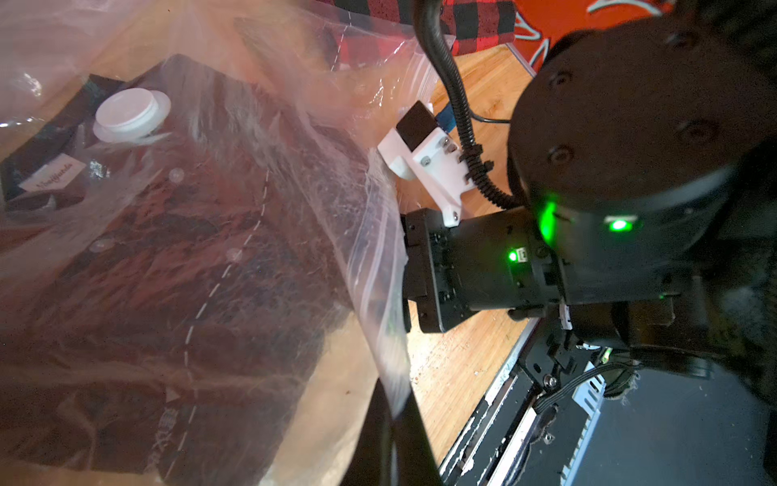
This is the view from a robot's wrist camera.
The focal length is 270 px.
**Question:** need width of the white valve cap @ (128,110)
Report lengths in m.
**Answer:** 0.039 m

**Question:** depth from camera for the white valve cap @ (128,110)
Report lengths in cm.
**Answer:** 21.1 cm

